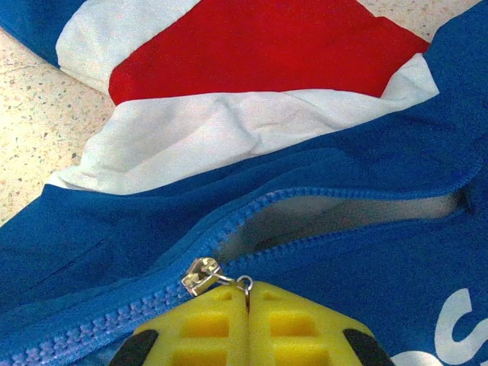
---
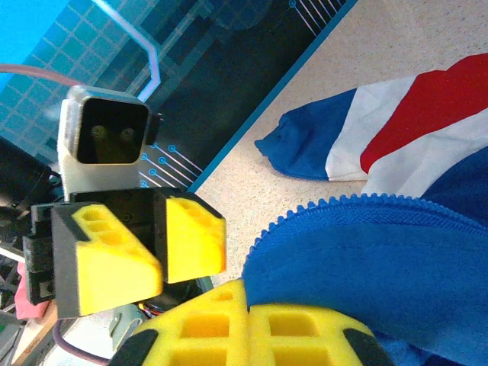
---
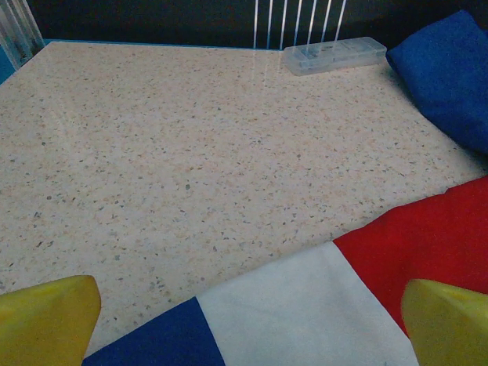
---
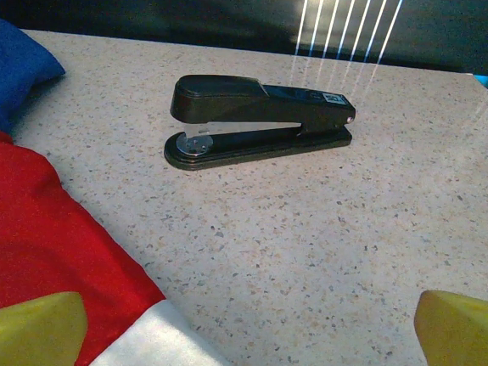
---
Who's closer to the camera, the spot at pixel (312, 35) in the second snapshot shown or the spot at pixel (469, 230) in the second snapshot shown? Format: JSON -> {"answer": "spot at pixel (469, 230) in the second snapshot shown"}
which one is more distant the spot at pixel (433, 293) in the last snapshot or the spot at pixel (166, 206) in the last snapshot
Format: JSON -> {"answer": "spot at pixel (166, 206) in the last snapshot"}
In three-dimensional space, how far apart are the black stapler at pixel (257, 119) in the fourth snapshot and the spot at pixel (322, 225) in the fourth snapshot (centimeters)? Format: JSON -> {"answer_cm": 9.0}
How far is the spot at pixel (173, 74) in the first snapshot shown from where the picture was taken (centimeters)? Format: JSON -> {"answer_cm": 18.6}
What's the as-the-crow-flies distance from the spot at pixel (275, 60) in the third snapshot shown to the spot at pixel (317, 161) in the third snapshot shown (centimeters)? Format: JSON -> {"answer_cm": 18.7}
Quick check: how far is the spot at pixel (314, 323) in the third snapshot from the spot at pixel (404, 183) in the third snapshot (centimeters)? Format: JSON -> {"answer_cm": 14.4}
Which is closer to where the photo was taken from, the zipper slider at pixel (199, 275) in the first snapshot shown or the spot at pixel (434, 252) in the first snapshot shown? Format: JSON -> {"answer": "zipper slider at pixel (199, 275) in the first snapshot shown"}
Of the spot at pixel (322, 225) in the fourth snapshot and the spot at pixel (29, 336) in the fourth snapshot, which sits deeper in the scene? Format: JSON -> {"answer": "spot at pixel (322, 225) in the fourth snapshot"}
